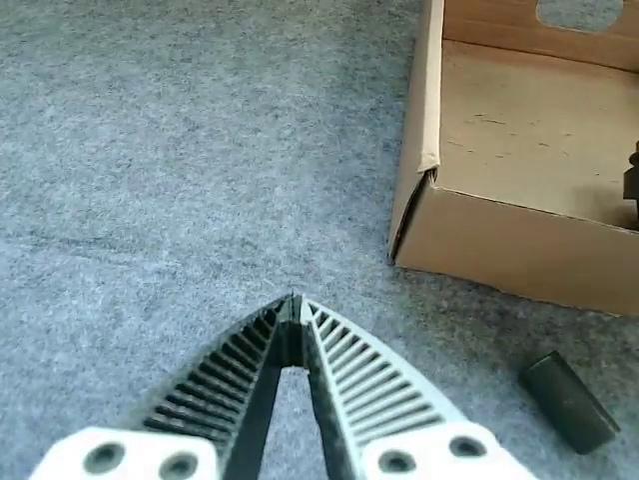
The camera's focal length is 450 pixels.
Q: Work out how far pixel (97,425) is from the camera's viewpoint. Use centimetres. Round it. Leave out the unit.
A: 16
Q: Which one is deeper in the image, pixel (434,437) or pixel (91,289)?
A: pixel (91,289)
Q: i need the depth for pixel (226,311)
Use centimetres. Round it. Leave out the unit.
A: 18
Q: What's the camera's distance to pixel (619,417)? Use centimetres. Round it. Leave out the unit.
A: 17
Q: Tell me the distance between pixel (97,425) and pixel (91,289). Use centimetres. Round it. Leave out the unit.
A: 5
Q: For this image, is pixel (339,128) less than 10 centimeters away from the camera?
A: no
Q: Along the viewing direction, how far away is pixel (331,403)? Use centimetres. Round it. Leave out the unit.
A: 9
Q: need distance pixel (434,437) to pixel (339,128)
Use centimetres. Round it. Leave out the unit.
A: 19
